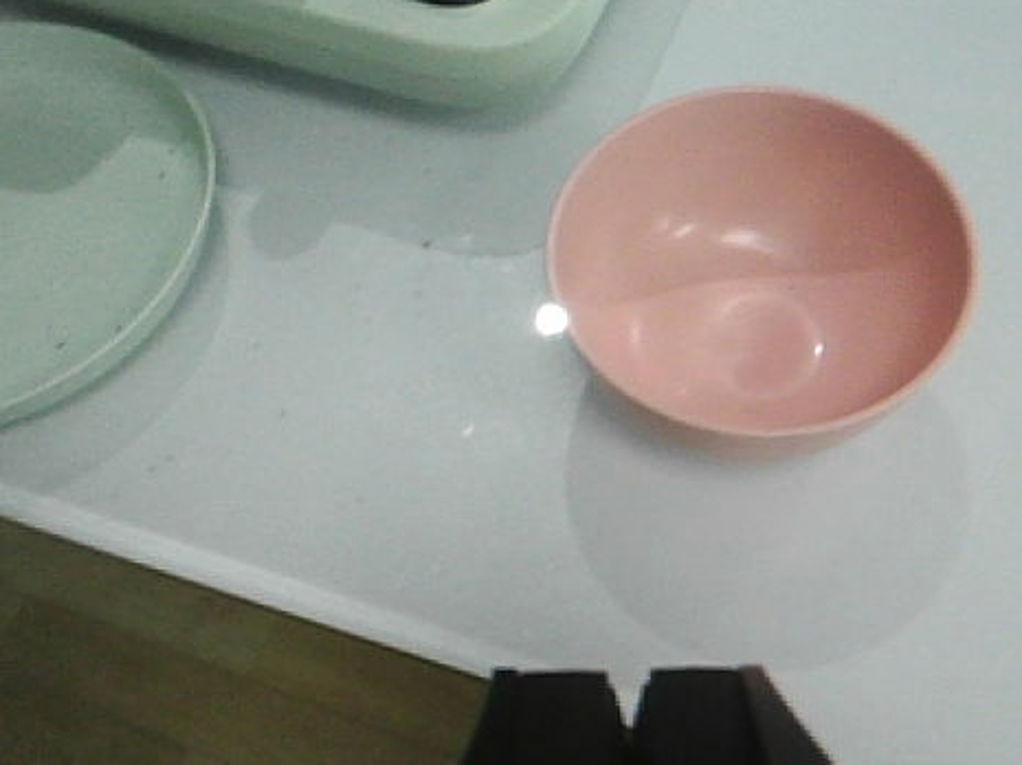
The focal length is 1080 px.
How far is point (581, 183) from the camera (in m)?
0.35
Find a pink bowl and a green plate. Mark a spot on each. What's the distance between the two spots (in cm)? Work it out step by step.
Pink bowl: at (759, 251), depth ≈ 40.0 cm
Green plate: at (60, 148), depth ≈ 42.9 cm
Gap in the image plane ≈ 27.5 cm
Depth gap = 42.9 - 40.0 = 2.9 cm
Straight-line distance = sqrt(gap in the image plane^2 + depth gap^2) = sqrt(27.5^2 + 2.9^2) = 27.7 cm
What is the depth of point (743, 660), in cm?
34.2
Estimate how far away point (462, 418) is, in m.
0.38
